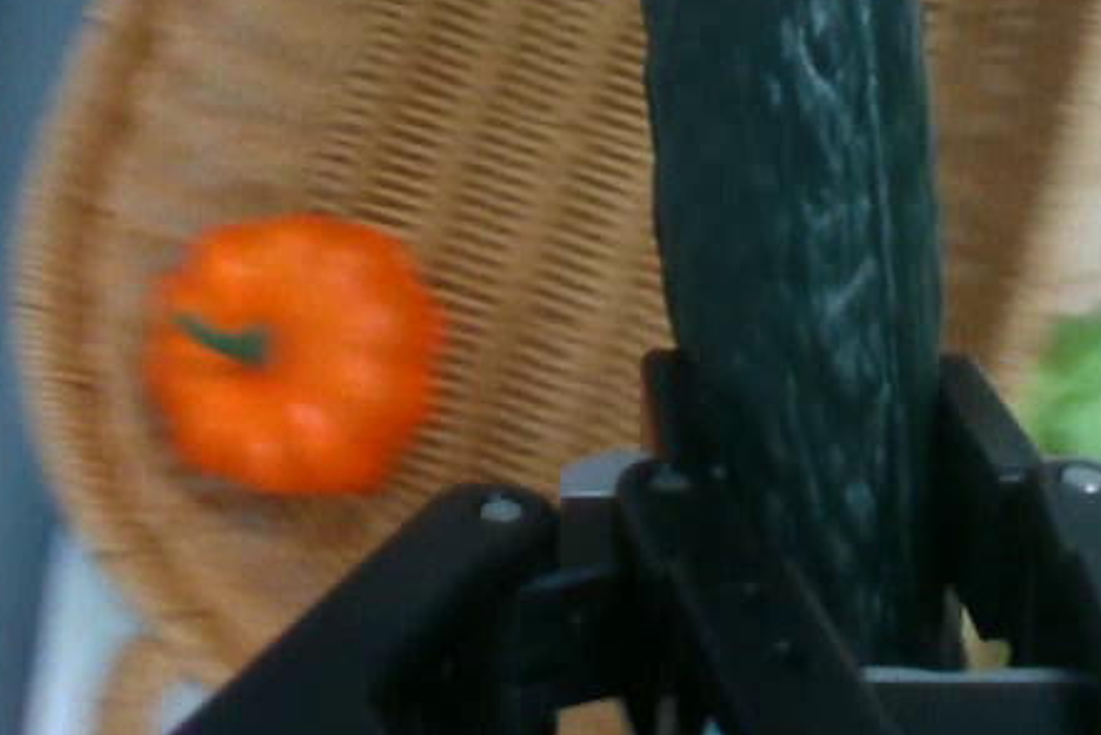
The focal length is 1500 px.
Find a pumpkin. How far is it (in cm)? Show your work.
Position in the image: (292, 355)
Edges: (147, 344), (437, 366)
Size in the image = sqrt((437 - 147)**2 + (366 - 344)**2) = 291 px
Physical size ~ 8.2 cm
Depth = focal length * physical size / size in the image = 1500 * 8.2 / 291 = 42.3 cm
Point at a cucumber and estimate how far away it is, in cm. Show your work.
Position in the image: (788, 115)
Edges: (650, 126), (928, 98)
Size in the image = sqrt((928 - 650)**2 + (126 - 98)**2) = 279 px
Physical size ~ 3.0 cm
Depth = focal length * physical size / size in the image = 1500 * 3.0 / 279 = 16.1 cm
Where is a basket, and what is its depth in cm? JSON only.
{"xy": [414, 16], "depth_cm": 47.6}
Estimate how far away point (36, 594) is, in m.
0.586
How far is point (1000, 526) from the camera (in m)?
0.142
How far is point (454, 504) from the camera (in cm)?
13.4
